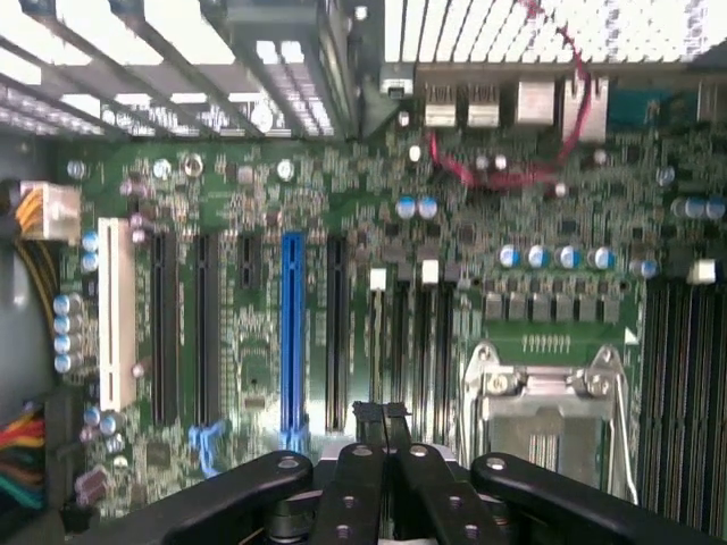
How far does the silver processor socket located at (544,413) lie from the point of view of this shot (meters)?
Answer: about 0.20 m
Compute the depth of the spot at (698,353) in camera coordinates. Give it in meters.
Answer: about 0.20 m
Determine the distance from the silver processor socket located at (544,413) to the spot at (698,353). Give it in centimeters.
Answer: about 7 cm
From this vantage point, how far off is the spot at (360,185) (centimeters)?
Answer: about 21 cm
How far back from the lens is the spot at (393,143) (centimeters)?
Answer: about 20 cm
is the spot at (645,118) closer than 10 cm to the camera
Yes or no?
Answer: no
